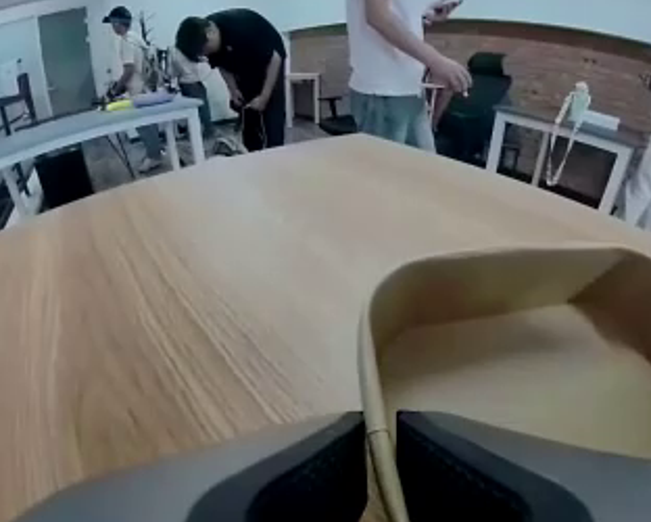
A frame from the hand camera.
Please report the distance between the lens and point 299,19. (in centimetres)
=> About 365.0 centimetres
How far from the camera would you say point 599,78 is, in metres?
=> About 1.517 metres
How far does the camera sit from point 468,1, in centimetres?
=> About 199.0 centimetres
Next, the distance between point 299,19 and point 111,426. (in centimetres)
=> About 485.5 centimetres
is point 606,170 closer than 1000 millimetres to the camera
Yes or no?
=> No
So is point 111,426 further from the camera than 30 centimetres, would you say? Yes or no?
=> No
